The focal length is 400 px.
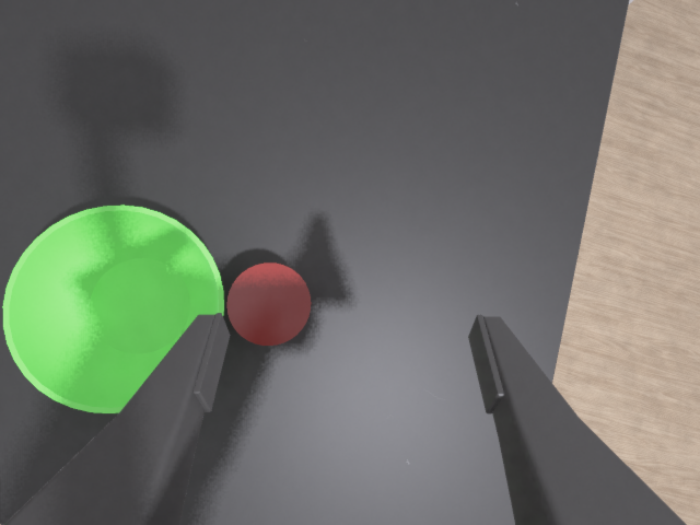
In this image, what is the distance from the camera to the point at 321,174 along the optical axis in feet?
0.911

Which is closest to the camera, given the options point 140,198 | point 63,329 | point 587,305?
point 63,329

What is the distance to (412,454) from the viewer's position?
27.0cm

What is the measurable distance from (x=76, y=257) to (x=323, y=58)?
0.684 ft

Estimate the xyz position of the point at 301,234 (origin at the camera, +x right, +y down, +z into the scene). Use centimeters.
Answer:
(-3.3, -1.9, 27.2)

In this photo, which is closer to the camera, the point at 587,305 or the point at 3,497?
the point at 3,497

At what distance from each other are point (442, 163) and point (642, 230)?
1.438 meters

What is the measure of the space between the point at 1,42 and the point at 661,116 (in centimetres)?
181.6

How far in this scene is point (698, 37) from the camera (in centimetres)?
147.4

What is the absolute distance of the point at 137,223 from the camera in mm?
236

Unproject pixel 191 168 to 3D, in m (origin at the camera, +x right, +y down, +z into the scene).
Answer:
(-0.106, -0.063, 0.266)

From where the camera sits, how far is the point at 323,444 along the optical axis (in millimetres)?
263

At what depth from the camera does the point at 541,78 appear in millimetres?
307

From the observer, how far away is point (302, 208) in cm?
27.4

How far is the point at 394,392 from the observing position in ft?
0.891

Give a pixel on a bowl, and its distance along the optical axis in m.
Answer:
(105, 303), 0.248 m

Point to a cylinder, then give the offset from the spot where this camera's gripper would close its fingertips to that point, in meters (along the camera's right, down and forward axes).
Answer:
(268, 304), offset (-0.047, 0.006, 0.113)

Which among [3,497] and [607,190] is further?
[607,190]

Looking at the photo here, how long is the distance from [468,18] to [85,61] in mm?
273
